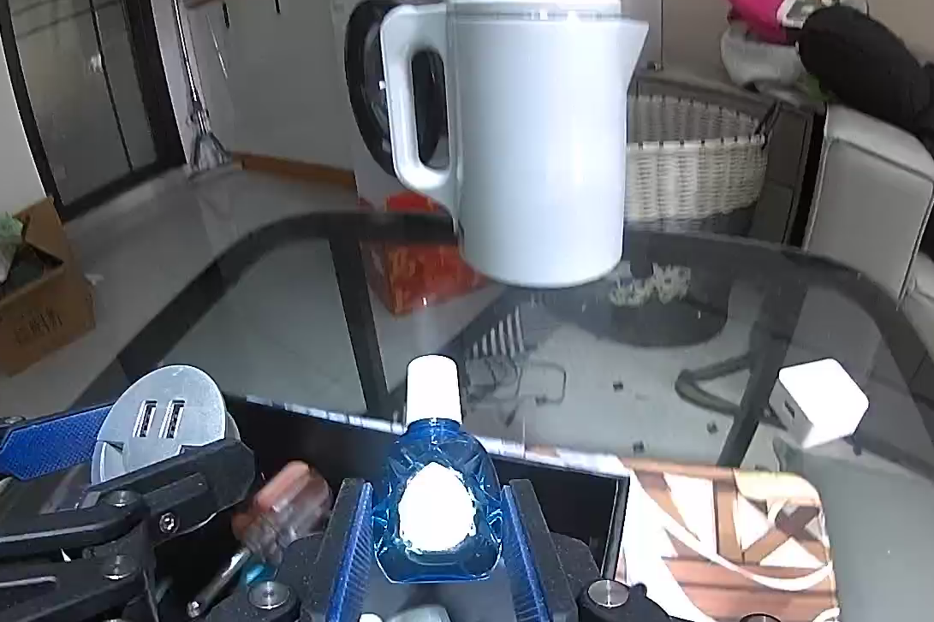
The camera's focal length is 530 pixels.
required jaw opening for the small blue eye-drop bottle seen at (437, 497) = 2.5 cm.
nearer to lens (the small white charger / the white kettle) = The small white charger.
